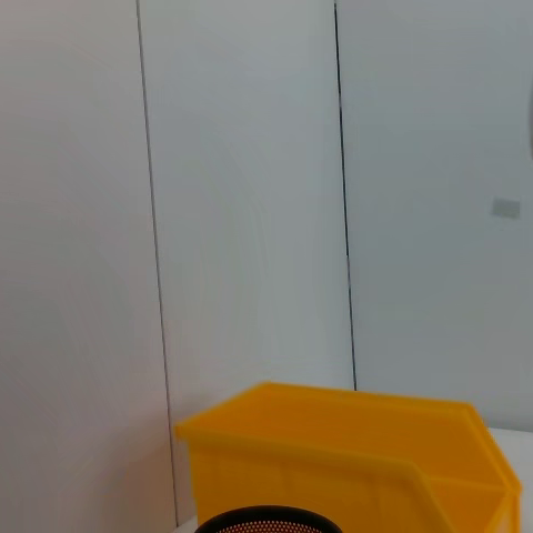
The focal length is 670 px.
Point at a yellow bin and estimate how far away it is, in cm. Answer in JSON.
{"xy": [381, 463], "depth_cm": 41.6}
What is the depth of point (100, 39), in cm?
54.2
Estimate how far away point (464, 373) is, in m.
0.845
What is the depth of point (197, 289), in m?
0.643
